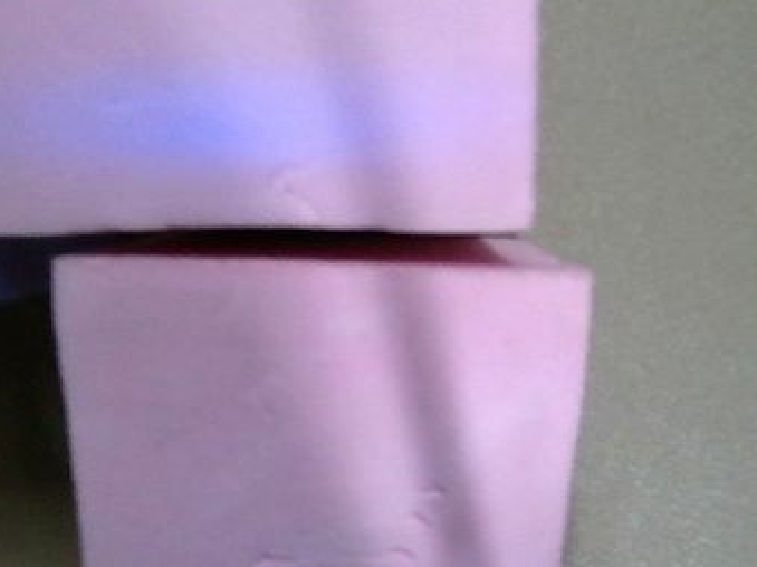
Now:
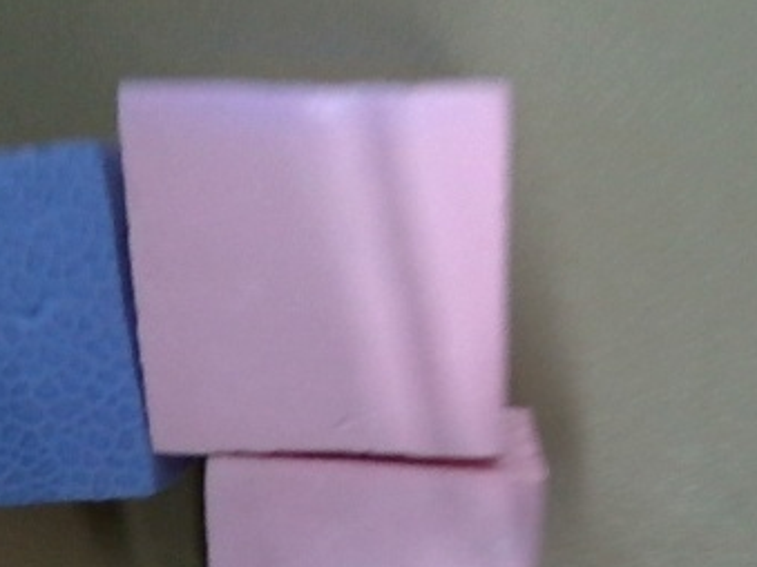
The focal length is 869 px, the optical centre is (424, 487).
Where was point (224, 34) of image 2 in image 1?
out of view
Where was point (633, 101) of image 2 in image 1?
out of view
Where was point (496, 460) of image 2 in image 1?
[522, 261]
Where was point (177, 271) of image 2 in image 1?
out of view
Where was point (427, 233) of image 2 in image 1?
out of view
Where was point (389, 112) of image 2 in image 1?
out of view
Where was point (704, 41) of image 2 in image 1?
out of view
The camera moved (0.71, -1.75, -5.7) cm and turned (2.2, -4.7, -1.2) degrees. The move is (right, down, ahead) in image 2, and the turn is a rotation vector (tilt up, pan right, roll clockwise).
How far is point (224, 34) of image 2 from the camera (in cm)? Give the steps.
Match in image 1: out of view, so can't triangulate
Estimated depth ~ 18.5 cm
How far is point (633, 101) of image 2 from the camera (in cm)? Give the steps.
Match in image 1: out of view, so can't triangulate
Estimated depth ~ 18.4 cm
